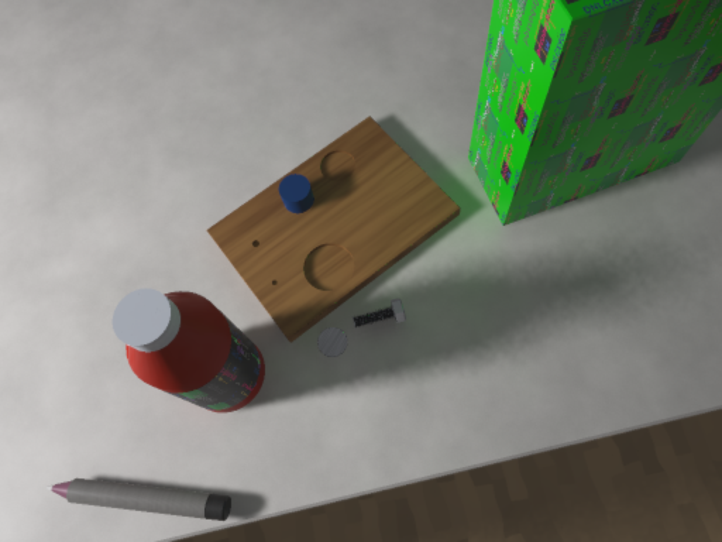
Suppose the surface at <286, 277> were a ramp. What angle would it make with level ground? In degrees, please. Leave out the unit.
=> 0
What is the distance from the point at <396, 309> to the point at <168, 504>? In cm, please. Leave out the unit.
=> 19.8
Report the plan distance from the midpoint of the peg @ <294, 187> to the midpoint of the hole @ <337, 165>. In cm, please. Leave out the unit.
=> 4.3
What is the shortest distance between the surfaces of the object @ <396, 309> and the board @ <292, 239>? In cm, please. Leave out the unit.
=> 1.5
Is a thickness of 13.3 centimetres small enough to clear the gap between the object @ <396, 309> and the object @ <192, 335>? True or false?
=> false
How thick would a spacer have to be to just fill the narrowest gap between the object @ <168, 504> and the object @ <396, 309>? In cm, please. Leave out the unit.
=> 14.0
